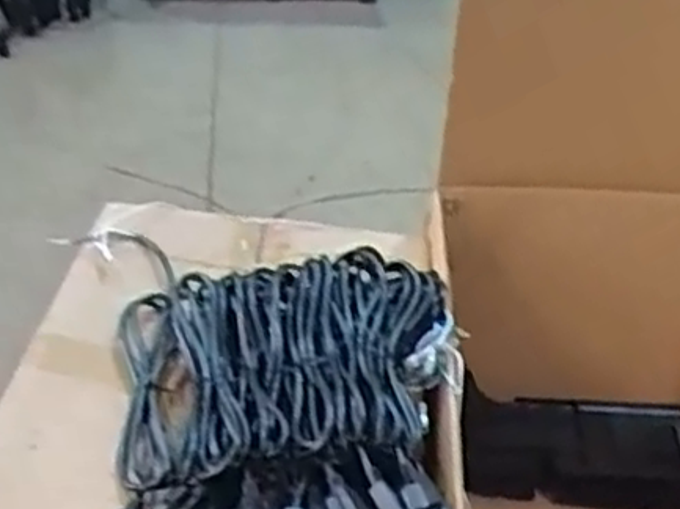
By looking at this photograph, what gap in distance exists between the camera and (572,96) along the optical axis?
109.9cm

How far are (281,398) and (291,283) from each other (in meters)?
0.120

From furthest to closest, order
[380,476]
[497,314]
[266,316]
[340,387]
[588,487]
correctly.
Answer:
[497,314], [588,487], [266,316], [340,387], [380,476]

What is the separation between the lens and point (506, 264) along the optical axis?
1190mm

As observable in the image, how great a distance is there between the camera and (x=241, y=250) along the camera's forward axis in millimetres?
1116

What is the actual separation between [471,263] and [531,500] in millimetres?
271

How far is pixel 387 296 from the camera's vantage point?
917 millimetres

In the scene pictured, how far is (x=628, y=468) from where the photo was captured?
1120mm

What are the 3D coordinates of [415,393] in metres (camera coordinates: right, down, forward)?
(0.065, 0.120, 0.896)

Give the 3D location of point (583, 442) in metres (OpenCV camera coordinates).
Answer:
(0.270, 0.208, 1.143)

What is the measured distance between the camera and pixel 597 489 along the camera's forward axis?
3.659 feet

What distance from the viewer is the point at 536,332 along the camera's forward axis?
4.061 feet

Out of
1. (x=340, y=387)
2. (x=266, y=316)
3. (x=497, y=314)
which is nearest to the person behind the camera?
(x=340, y=387)

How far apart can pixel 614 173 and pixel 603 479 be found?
0.342 m

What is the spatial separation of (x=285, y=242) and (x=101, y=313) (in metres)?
0.204

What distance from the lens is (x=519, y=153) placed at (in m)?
1.169

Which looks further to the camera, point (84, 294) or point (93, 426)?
point (84, 294)

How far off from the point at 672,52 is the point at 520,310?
0.346 m

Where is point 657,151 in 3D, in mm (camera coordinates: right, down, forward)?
(351, -114, 1141)

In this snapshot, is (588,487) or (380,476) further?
(588,487)

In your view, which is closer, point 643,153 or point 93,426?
point 93,426

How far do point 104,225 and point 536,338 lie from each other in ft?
1.685

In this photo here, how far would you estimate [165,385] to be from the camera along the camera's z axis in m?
0.946
